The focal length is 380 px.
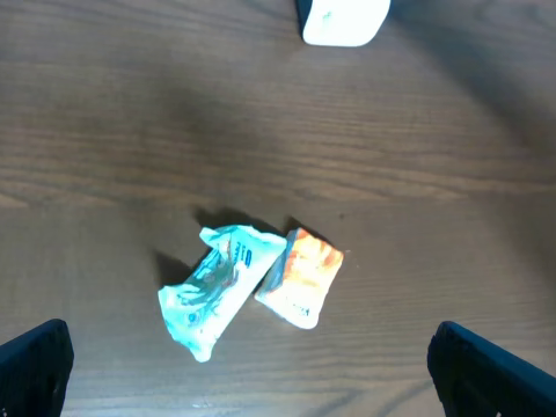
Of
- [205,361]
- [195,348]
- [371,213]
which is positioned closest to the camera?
[195,348]

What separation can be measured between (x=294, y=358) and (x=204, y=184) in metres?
0.179

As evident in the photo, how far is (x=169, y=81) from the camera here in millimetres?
374

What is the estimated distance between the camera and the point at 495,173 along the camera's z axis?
46.2cm

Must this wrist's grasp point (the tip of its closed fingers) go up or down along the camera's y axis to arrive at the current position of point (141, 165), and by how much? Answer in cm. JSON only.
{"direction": "up", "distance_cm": 7.4}

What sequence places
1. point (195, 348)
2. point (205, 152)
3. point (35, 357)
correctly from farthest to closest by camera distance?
1. point (205, 152)
2. point (195, 348)
3. point (35, 357)

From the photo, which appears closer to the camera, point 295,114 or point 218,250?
point 218,250

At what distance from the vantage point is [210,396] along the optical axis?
309 millimetres

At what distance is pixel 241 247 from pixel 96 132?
0.176m

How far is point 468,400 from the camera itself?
0.086 meters

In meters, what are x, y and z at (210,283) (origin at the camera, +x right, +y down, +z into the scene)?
(-0.056, 0.061, 0.306)

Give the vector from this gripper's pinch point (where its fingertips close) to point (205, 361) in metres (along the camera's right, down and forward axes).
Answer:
(-0.054, 0.096, 0.220)

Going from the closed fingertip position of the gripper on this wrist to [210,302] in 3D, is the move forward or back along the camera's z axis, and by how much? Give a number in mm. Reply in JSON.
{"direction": "forward", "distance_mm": 197}

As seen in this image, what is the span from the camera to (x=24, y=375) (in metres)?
0.076

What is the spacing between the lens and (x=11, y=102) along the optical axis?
1.060ft

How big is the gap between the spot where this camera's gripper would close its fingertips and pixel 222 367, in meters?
0.249

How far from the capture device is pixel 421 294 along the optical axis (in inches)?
15.41

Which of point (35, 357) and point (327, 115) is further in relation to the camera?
point (327, 115)

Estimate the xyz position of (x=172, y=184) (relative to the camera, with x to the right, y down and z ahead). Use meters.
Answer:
(-0.100, -0.022, 0.347)

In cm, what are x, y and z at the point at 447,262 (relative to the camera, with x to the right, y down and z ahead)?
(17.8, 5.7, 41.1)

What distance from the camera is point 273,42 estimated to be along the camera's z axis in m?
0.423

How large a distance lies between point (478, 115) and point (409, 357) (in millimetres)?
306

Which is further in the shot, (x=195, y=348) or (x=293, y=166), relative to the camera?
(x=293, y=166)

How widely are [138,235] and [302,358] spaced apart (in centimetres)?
18.4

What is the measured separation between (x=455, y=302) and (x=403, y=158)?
162 mm

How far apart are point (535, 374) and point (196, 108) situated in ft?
1.165

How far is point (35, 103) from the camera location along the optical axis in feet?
1.081
